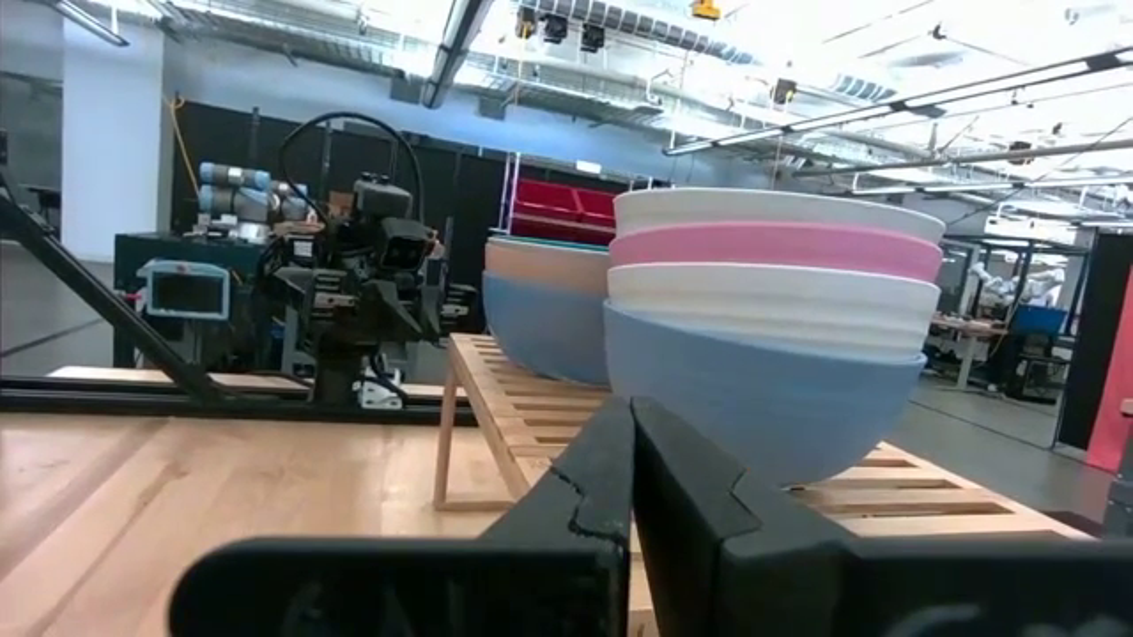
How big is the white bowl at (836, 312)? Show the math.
Actual span ≈ 13.0 cm
Edge pixels: (609, 288), (928, 323)
Apparent span = √((928 - 609)² + (323 - 288)²) = 321 px
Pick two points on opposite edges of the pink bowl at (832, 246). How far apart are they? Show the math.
Actual span ≈ 13.1 cm
Edge pixels: (615, 240), (940, 255)
Apparent span = √((940 - 615)² + (255 - 240)²) = 325 px
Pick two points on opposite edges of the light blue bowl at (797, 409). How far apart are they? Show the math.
Actual span ≈ 12.1 cm
Edge pixels: (610, 379), (891, 427)
Apparent span = √((891 - 610)² + (427 - 379)²) = 285 px
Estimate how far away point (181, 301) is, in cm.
237.2
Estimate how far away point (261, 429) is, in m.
0.662
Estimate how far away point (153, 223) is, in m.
4.994
